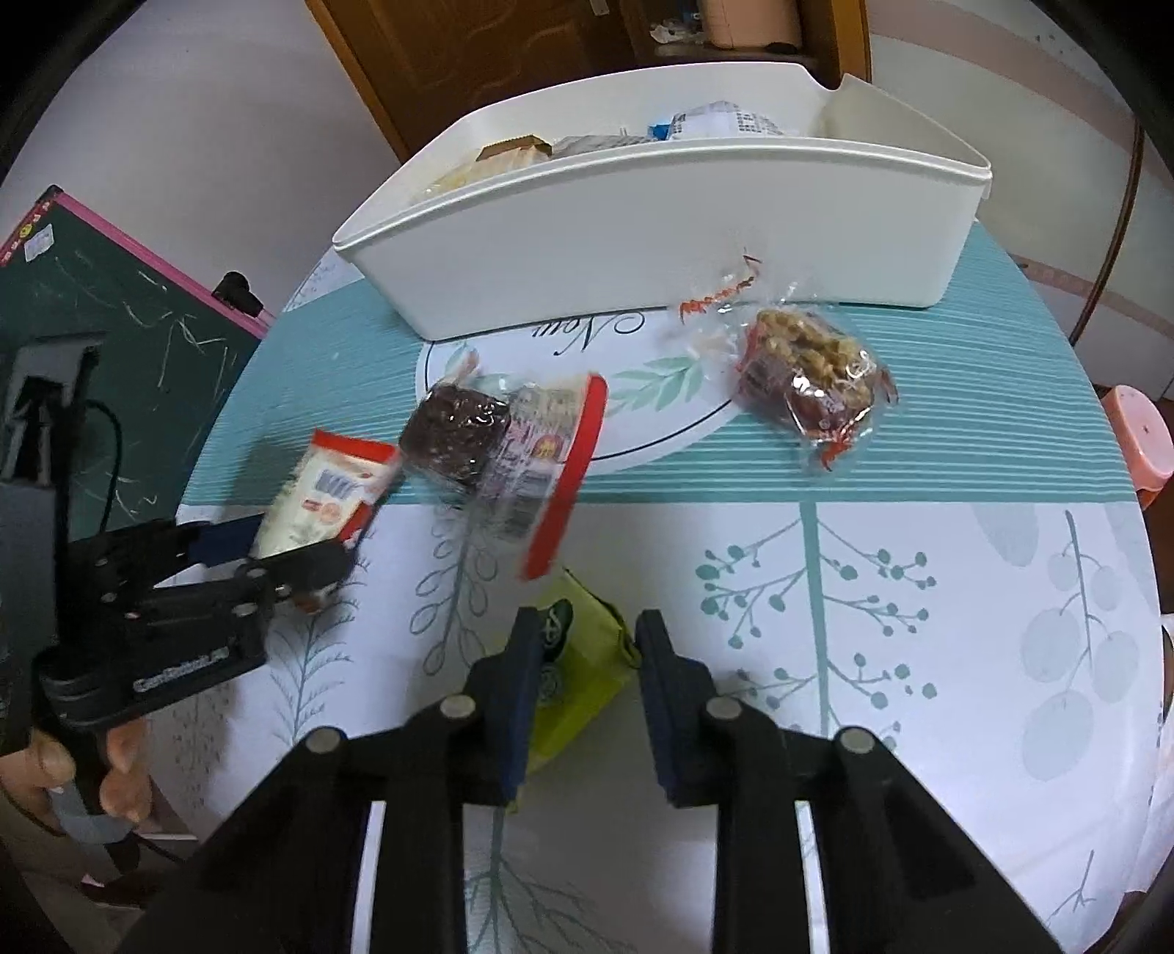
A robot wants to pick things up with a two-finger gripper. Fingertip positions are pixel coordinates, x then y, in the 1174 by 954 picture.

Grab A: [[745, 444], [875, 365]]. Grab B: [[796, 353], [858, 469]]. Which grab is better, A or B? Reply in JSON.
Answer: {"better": "A", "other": "finger_hits_object"}

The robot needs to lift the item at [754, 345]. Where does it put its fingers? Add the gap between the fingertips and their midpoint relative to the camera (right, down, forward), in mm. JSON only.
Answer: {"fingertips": [[704, 376], [914, 399]], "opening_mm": 87, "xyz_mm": [86, -46, 151]}

